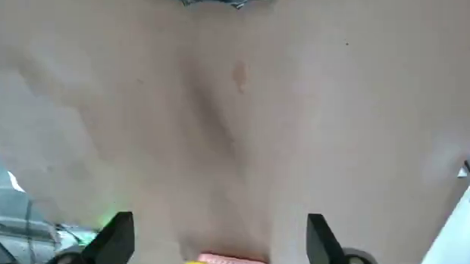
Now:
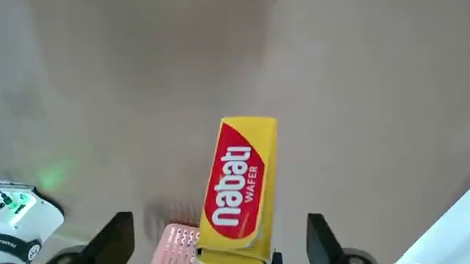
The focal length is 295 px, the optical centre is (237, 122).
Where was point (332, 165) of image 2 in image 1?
[321, 198]
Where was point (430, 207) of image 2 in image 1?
[423, 228]
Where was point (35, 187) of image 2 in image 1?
[97, 229]
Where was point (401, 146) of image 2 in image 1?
[375, 179]
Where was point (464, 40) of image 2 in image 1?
[394, 97]
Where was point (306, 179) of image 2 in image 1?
[304, 211]
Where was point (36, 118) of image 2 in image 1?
[91, 180]
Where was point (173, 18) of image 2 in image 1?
[172, 106]
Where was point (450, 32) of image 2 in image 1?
[381, 92]
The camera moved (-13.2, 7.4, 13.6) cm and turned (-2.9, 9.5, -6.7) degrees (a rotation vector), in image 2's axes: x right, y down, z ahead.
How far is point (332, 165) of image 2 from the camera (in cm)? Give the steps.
In image 1: (321, 198)
Lens distortion: small
With the camera's turn undone = (321, 198) rotated by (2.9, -9.5, 6.7) degrees = (261, 186)
Disparity in x = 261 - 332 = -71 px
Pixels from centre = 261 - 237 = 24 px
Depth = (focal length × move right - pixels from centre × move ahead) / disparity = (295 × (-13.2) - 24 × 13.6) / (-71) = (-3894 - 326.4) / (-71) = -4220.4 / (-71) = 59.4 cm
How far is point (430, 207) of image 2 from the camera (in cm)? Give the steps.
In image 1: (423, 228)
Lens distortion: small
With the camera's turn undone = (423, 228) rotated by (2.9, -9.5, 6.7) degrees = (347, 220)
Disparity in x = 347 - 430 = -83 px
Pixels from centre = 347 - 237 = 110 px
Depth = (focal length × move right - pixels from centre × move ahead) / disparity = (295 × (-13.2) - 110 × 13.6) / (-83) = (-3894 - 1496) / (-83) = -5390 / (-83) = 64.9 cm
